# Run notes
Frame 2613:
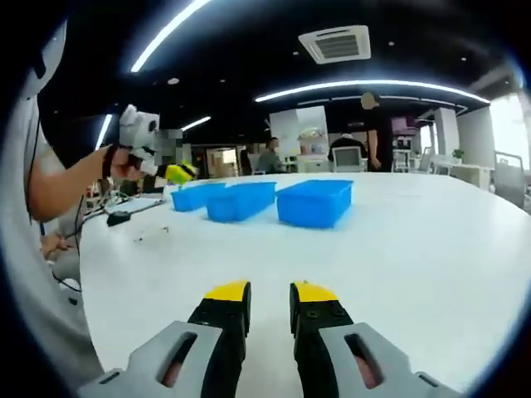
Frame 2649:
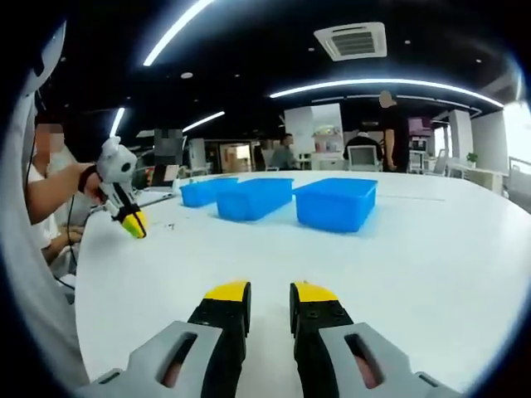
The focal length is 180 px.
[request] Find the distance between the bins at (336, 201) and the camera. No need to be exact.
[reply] 0.23 m
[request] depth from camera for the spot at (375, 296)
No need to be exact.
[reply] 0.11 m
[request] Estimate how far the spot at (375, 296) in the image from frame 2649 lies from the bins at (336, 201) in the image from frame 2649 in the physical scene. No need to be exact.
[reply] 0.15 m
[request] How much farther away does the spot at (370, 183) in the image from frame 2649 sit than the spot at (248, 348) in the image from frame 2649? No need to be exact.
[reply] 0.25 m
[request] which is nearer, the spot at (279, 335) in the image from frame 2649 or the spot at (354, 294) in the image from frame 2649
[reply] The spot at (279, 335) in the image from frame 2649
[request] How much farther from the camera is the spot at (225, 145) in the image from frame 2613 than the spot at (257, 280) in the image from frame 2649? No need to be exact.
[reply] 4.22 m
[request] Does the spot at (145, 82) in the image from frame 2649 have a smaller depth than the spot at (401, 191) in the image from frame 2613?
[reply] No
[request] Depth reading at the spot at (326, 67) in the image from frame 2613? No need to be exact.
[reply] 2.39 m
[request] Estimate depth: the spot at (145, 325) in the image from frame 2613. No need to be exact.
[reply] 0.09 m
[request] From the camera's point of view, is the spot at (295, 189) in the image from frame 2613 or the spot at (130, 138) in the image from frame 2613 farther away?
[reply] The spot at (295, 189) in the image from frame 2613
